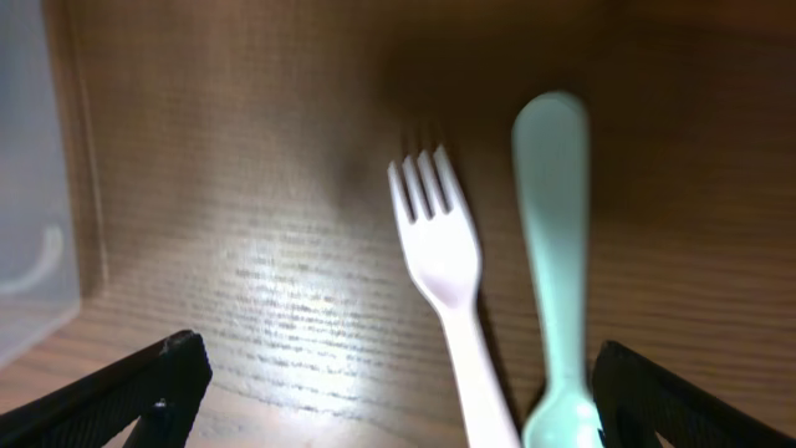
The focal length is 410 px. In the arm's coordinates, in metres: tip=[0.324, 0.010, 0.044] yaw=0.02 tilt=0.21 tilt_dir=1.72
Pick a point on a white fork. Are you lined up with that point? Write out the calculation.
White fork: pixel (438, 235)
Where the gripper would land: (399, 281)
Gap right in the image ≈ 0.013 m
Gap up in the image ≈ 0.019 m
Image right, in the arm's axes = (cos(yaw), sin(yaw)) = (cos(0.02), sin(0.02)) = (1.000, 0.020)
Image up, in the arm's axes = (-sin(yaw), cos(yaw)) = (-0.020, 1.000)
Move = gap right × image right + gap up × image up = 0.013 × (1.000, 0.020) + 0.019 × (-0.020, 1.000) = (0.013, 0.019) m
Goal = tip + move = (0.324, 0.010) + (0.013, 0.019) = (0.337, 0.029) m
Length of the move = √(0.013² + 0.019²) = 0.023 m
Lined up (within 0.02 m)? 0.023 ≥ 0.02, so no
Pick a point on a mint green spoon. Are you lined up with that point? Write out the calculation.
Mint green spoon: pixel (551, 125)
Where the gripper would land: (399, 281)
Gap right in the image ≈ 0.050 m
Gap up in the image ≈ 0.057 m
Image right, in the arm's axes = (cos(yaw), sin(yaw)) = (cos(0.02), sin(0.02)) = (1.000, 0.020)
Image up, in the arm's axes = (-sin(yaw), cos(yaw)) = (-0.020, 1.000)
Move = gap right × image right + gap up × image up = 0.050 × (1.000, 0.020) + 0.057 × (-0.020, 1.000) = (0.049, 0.058) m
Goal = tip + move = (0.324, 0.010) + (0.049, 0.058) = (0.373, 0.068) m
Length of the move = √(0.049² + 0.058²) = 0.076 m
Lined up (within 0.02 m)? 0.076 ≥ 0.02, so no
